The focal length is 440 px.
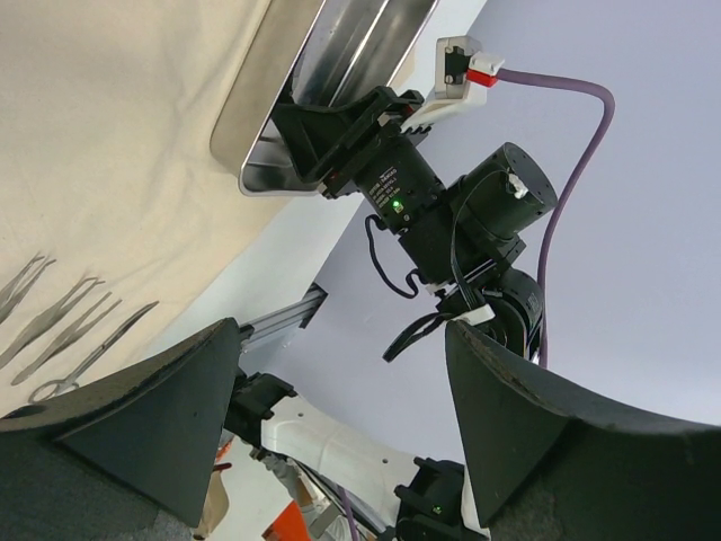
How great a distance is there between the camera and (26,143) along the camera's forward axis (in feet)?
0.792

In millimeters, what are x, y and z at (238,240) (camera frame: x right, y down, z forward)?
(-132, -38, 488)

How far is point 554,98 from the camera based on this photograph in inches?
25.64

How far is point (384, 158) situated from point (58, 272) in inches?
9.92

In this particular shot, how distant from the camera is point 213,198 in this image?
0.405 m

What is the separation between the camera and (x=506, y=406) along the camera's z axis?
0.290ft

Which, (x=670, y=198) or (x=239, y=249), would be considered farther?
(x=670, y=198)

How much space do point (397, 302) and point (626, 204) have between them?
0.397 meters

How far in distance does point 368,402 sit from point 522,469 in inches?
32.51

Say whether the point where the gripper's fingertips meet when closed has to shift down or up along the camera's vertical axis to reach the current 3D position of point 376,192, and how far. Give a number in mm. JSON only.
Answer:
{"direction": "up", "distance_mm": 82}

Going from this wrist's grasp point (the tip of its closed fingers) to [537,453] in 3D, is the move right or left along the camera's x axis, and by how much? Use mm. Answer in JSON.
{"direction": "right", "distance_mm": 35}

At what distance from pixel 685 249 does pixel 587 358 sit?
208mm

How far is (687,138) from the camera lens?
23.17 inches

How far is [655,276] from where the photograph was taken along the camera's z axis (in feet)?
2.066

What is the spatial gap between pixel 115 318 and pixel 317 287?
0.494 metres

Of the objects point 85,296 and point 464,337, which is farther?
point 85,296

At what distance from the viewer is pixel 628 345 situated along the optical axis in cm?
65.9

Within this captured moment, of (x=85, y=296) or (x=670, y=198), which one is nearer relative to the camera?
(x=85, y=296)

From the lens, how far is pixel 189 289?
0.474 m

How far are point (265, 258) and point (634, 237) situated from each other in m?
0.525

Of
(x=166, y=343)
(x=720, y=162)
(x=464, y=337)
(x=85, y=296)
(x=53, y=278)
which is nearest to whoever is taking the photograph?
(x=464, y=337)

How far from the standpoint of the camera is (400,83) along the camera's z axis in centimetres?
55.6

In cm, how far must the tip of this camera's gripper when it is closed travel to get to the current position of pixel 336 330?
74.3

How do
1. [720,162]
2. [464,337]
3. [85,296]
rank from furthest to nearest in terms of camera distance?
[720,162], [85,296], [464,337]

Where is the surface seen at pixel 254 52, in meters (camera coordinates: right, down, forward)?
(-0.076, -0.163, 0.322)

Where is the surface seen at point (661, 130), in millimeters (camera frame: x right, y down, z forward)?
(416, -199, 600)

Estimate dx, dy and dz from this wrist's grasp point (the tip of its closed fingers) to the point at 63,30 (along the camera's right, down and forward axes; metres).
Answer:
(-0.143, -0.140, 0.071)
